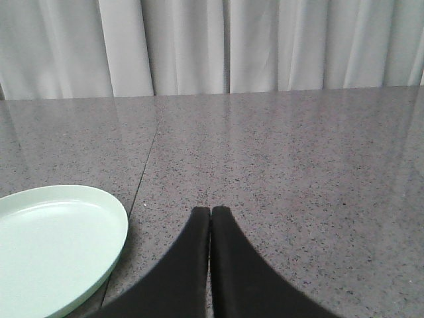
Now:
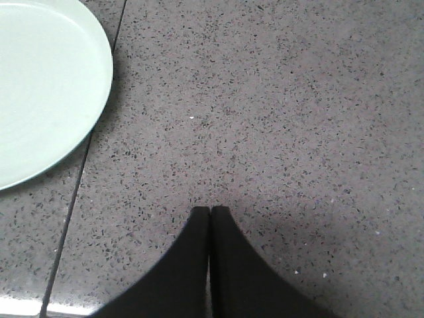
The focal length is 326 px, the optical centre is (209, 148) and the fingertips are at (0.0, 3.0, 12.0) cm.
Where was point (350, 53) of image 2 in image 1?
[313, 195]
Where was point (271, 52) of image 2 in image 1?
[251, 203]
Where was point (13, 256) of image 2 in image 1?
out of view
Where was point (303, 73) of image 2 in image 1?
[280, 212]
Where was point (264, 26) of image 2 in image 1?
[242, 189]
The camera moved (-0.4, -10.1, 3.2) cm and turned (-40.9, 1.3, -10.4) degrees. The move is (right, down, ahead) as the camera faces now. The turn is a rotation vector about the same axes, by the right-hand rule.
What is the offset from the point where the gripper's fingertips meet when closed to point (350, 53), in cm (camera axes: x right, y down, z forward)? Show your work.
Same point in image 1: (313, 195)
Lens distortion: small
Corrected for the turn = (313, 195) rotated by (40.9, -1.3, 10.4) degrees = (332, -36)
Shift in y = -36 - 53 = -89 px
Pixels from centre = -36 - 148 = -184 px
Depth = (focal length × move down - pixels from centre × move ahead) / shift = (326 × (-10.1) - (-184) × 3.2) / (-89) = (-3292.6 - (-588.8)) / (-89) = -2703.8 / (-89) = 30.4 cm
Right of the camera ≈ 13.0 cm
Down from the camera ≈ -8.7 cm
From the fingertips = (right, down, depth) - fingertips = (13.0, -8.7, 30.4) - (0.0, 3.0, 12.0) = (13.0, -11.7, 18.4) cm
Between the fingers? no
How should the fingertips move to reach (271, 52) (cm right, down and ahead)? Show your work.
Same point in image 1: (251, 203)
Lens distortion: small
Corrected for the turn = (251, 203) rotated by (40.9, -1.3, 10.4) degrees = (261, -41)
Shift in y = -41 - 52 = -93 px
Pixels from centre = -41 - 148 = -189 px
Depth = (focal length × move down - pixels from centre × move ahead) / shift = (326 × (-10.1) - (-189) × 3.2) / (-93) = (-3292.6 - (-604.8)) / (-93) = -2687.8 / (-93) = 28.9 cm
Right of the camera = (x - centre x) × depth / focal length = (271 - 209) × 28.9 / 326 = 5.5 cm
Down from the camera = (y - centre y) × depth / focal length = (52 - 148) × 28.9 / 326 = -8.5 cm
From the fingertips = (right, down, depth) - fingertips = (5.5, -8.5, 28.9) - (0.0, 3.0, 12.0) = (5.5, -11.5, 16.9) cm
Between the fingers? no
